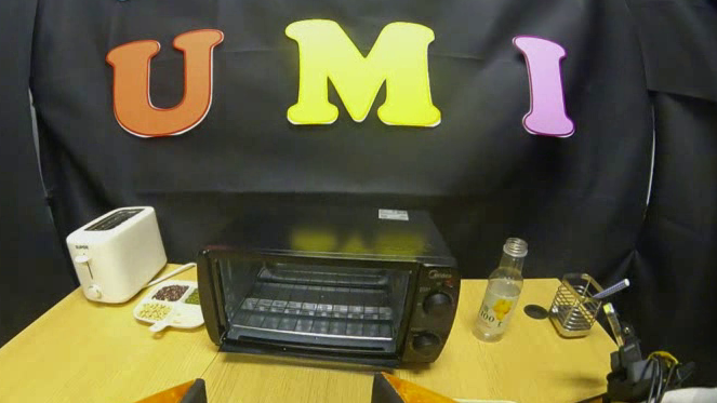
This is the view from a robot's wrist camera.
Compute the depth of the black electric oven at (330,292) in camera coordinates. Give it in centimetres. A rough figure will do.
54
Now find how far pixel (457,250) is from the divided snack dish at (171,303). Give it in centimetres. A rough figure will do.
63
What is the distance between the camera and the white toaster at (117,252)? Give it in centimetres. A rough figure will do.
49
